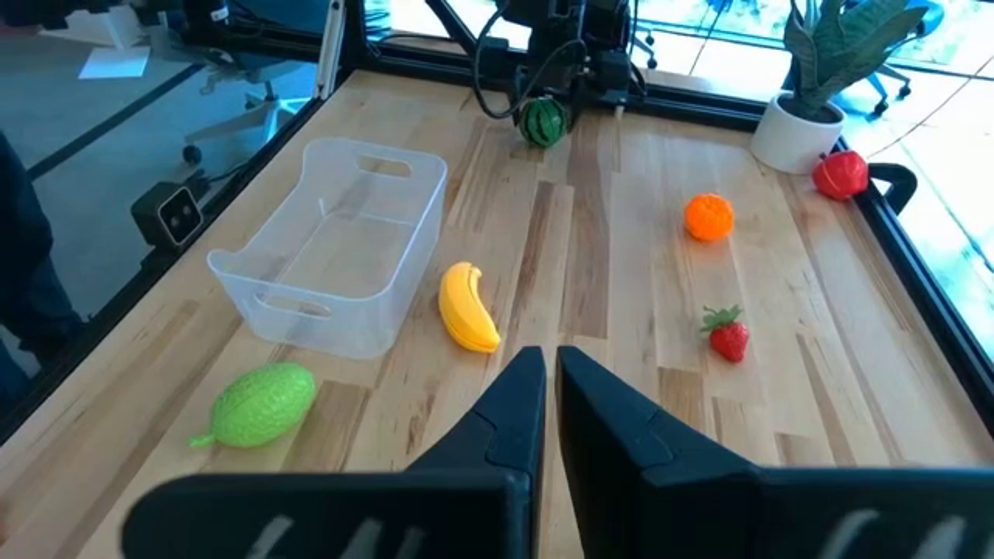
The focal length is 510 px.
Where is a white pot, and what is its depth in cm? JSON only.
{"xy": [792, 138], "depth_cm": 65.5}
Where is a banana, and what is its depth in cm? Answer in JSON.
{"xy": [468, 320], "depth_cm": 41.4}
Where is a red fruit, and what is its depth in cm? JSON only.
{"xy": [841, 176], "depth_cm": 62.5}
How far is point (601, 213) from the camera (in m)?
0.576
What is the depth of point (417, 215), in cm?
52.3
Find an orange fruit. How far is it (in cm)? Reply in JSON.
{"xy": [709, 215], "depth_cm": 54.2}
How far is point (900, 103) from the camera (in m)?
2.897
